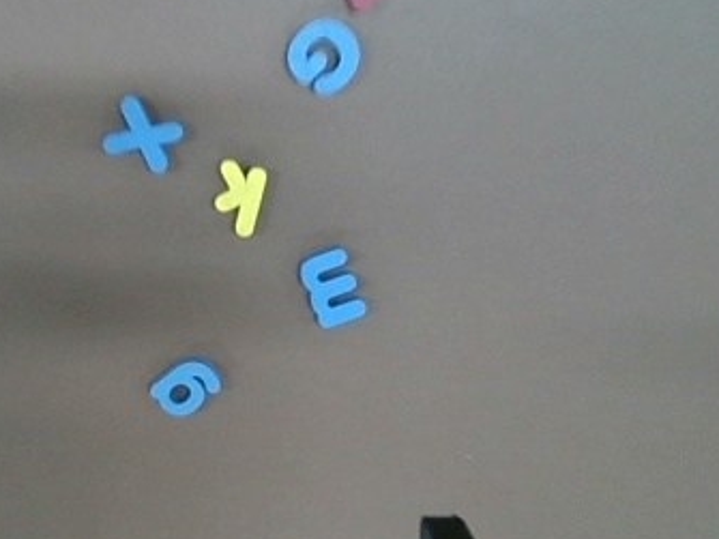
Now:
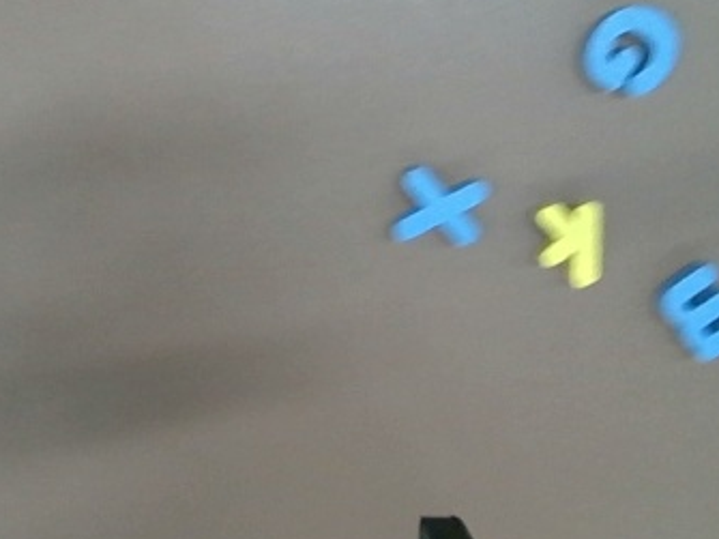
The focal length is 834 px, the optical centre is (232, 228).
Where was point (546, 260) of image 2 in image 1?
[219, 205]
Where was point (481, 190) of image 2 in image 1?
[180, 130]
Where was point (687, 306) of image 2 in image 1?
[320, 277]
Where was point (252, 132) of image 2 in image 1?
[11, 23]
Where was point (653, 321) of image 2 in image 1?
[292, 283]
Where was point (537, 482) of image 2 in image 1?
[170, 388]
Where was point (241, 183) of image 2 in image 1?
out of view
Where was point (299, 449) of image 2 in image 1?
out of view
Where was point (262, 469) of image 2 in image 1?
out of view
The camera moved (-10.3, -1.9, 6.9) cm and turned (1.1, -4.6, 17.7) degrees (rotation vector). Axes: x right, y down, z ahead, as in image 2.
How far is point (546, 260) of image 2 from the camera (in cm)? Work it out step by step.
Same point in image 1: (219, 205)
Lens distortion: small
Corrected for the turn = (219, 205) rotated by (-1.1, 4.6, -17.7) degrees = (281, 216)
Shift in x = 281 − 546 = -265 px
Pixels from centre = 281 − 232 = 49 px
Depth = (focal length × move right − pixels from centre × move ahead) ÷ shift = (834 × (-10.3) − 49 × 6.9) ÷ (-265) = (-8590.2 − 338.1) ÷ (-265) = -8928.3 ÷ (-265) = 33.7 cm
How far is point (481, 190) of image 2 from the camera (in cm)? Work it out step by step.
Same point in image 1: (180, 130)
Lens distortion: small
Corrected for the turn = (180, 130) rotated by (-1.1, 4.6, -17.7) degrees = (221, 156)
Shift in x = 221 − 481 = -260 px
Pixels from centre = 221 − 232 = -11 px
Depth = (focal length × move right − pixels from centre × move ahead) ÷ shift = (834 × (-10.3) − (-11) × 6.9) ÷ (-260) = (-8590.2 − (-75.9)) ÷ (-260) = -8514.3 ÷ (-260) = 32.7 cm
